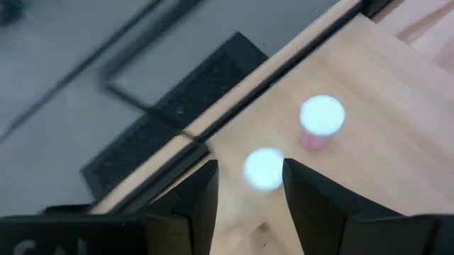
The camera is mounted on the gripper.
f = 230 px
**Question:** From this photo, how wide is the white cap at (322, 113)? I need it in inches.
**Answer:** Around 1.0 inches

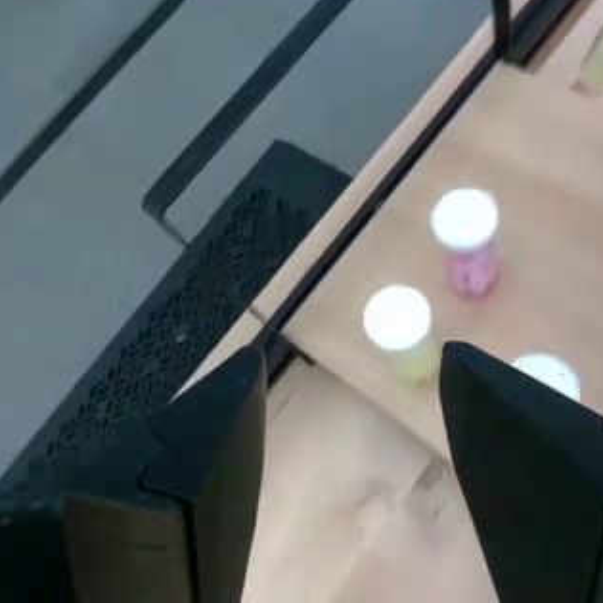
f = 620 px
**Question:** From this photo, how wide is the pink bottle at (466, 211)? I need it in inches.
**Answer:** Around 0.9 inches

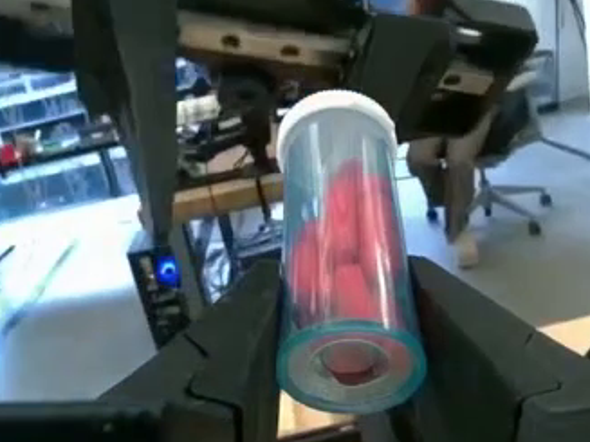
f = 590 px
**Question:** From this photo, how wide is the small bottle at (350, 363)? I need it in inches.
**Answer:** Around 0.8 inches

